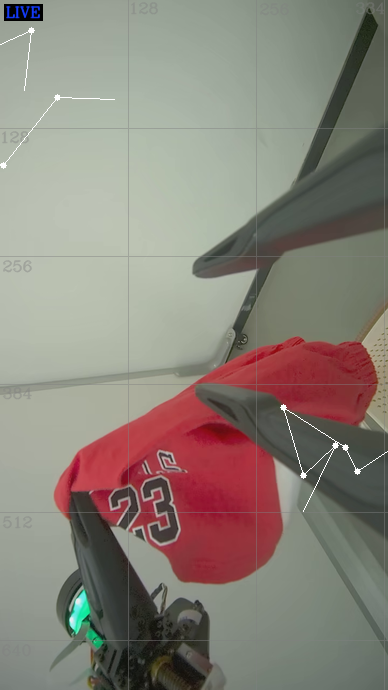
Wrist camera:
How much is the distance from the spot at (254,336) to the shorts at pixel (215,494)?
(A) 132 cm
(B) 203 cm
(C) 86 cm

(C) 86 cm

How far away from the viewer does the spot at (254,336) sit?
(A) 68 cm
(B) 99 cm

(B) 99 cm

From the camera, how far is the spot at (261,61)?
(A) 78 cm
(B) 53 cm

(B) 53 cm

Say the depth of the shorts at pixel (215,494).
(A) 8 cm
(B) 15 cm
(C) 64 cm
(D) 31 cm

(B) 15 cm

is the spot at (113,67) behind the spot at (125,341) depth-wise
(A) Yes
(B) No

(B) No

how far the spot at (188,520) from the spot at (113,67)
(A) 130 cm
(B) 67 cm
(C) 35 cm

(B) 67 cm

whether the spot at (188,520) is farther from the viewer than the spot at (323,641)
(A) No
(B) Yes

(A) No

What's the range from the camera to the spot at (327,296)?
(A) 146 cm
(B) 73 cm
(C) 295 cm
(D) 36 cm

(B) 73 cm

